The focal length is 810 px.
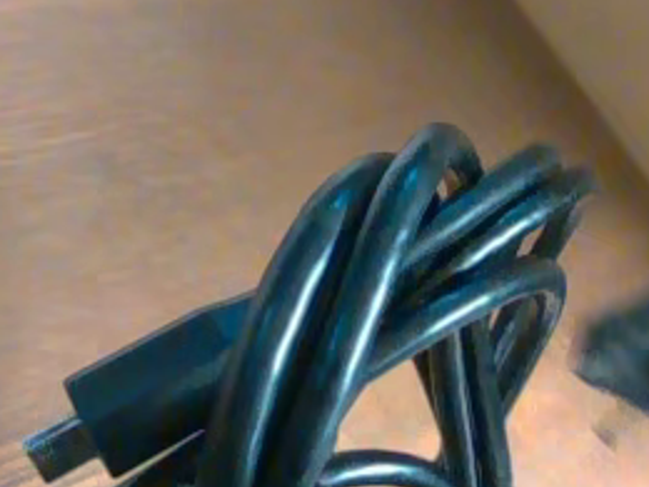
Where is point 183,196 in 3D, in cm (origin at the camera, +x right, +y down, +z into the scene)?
(-8.5, -2.8, 47.9)

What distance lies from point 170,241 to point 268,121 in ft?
0.45

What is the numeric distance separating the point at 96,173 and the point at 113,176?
0.01 metres

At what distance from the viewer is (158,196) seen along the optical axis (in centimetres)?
46.8

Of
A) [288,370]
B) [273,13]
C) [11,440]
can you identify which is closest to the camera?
[288,370]

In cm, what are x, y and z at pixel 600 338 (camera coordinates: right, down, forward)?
(6.2, 2.1, 18.9)

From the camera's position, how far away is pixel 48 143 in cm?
44.1

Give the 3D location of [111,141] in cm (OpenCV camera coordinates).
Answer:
(-12.6, -6.0, 46.8)

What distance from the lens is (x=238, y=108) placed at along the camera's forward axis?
0.54m

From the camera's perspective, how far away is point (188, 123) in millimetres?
510

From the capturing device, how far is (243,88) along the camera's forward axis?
21.95 inches

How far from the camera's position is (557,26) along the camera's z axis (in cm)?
87.1

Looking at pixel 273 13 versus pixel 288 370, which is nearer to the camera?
pixel 288 370

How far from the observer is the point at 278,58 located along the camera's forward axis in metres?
0.60

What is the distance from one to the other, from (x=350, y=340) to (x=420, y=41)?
2.194 feet

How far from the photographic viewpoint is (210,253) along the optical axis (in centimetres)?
46.9

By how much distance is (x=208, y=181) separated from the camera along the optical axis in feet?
1.63

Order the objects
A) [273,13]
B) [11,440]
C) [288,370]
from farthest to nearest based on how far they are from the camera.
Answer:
1. [273,13]
2. [11,440]
3. [288,370]

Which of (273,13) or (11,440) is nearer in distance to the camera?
(11,440)

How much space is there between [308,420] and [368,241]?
0.073 feet

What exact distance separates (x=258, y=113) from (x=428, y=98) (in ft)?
0.62

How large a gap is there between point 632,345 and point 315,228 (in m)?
0.12
